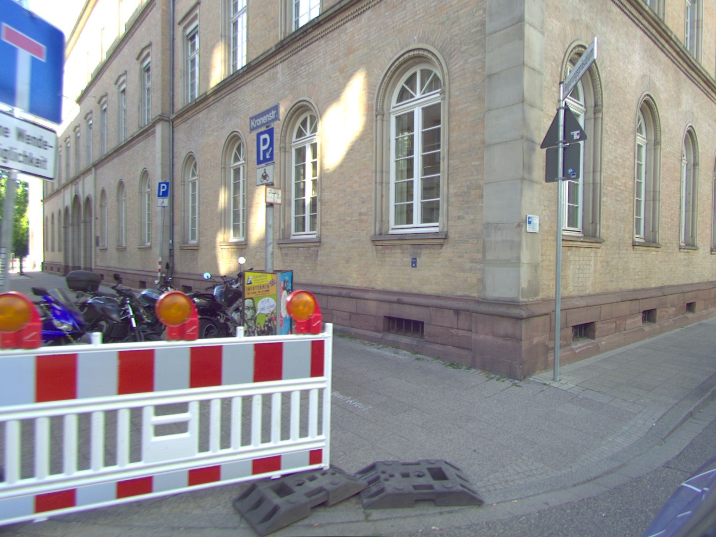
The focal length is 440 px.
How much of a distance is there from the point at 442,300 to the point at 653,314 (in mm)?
5571

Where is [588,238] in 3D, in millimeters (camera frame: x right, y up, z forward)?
(3545, 451, 6996)

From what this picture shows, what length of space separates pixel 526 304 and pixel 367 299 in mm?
2812

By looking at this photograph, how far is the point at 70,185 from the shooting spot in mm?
26821

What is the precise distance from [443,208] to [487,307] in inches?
62.0

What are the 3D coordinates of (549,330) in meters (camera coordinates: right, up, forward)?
(2.49, -0.78, 5.93)

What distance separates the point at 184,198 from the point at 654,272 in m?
12.9

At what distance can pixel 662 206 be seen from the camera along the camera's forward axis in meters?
9.44

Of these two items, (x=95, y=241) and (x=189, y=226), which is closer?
(x=189, y=226)

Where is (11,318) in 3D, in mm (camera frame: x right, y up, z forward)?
(-3545, -496, 4408)

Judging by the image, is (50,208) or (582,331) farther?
(50,208)

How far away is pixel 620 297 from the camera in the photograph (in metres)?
7.74

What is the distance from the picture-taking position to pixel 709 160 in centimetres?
1196

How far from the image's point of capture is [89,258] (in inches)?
954

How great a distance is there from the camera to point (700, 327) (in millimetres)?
9890

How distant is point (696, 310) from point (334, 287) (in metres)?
9.07

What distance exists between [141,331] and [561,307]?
5244 millimetres

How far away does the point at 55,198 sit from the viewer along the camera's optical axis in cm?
3144

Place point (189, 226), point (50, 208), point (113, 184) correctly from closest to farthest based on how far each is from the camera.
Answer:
1. point (189, 226)
2. point (113, 184)
3. point (50, 208)

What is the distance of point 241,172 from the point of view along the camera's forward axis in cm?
1160

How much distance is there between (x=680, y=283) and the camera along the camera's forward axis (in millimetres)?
10278

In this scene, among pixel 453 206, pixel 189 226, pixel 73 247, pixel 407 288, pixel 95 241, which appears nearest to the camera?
pixel 453 206

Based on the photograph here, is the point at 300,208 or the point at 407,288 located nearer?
the point at 407,288
